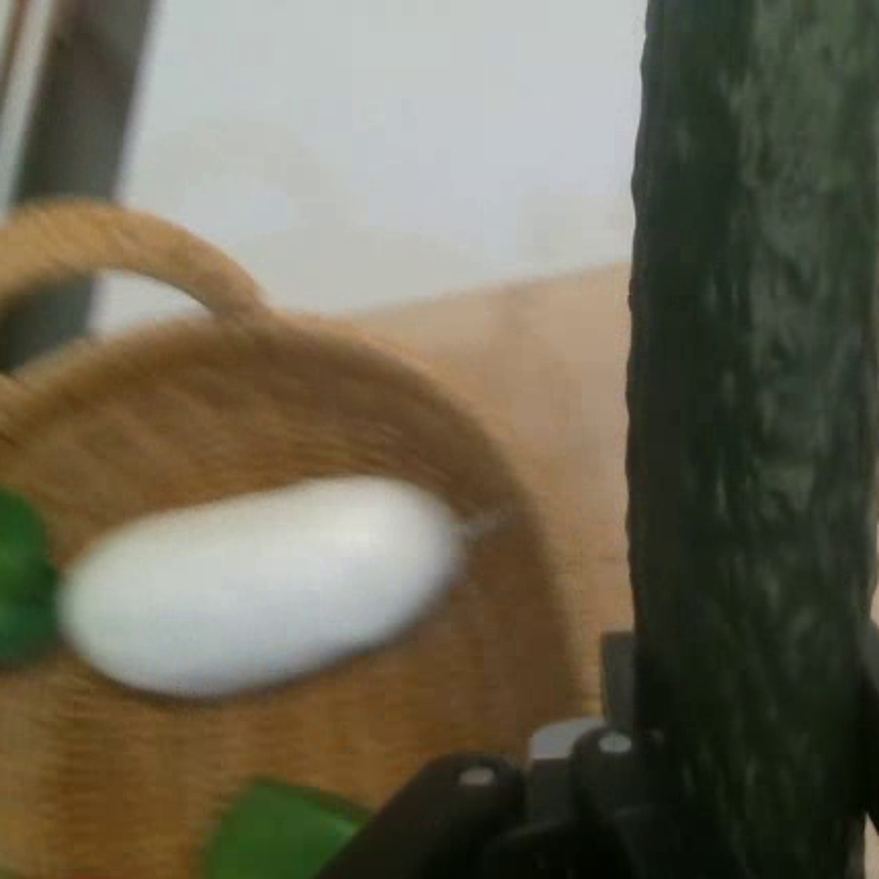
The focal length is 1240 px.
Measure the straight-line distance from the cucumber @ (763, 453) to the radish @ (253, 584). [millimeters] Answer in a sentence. As the crow flies, the cucumber @ (763, 453) to the radish @ (253, 584) is 254 mm.
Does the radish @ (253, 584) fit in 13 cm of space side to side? Yep.
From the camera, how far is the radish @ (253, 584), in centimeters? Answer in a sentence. Relative to the camera, the radish @ (253, 584) sits at a depth of 37 cm.
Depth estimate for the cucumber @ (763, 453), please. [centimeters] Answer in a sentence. The z-distance from the camera to the cucumber @ (763, 453) is 14 cm.
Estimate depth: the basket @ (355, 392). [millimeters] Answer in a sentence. The camera sees the basket @ (355, 392) at a depth of 395 mm.
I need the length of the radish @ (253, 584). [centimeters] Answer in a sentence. Measured end to end, the radish @ (253, 584) is approximately 13 cm.
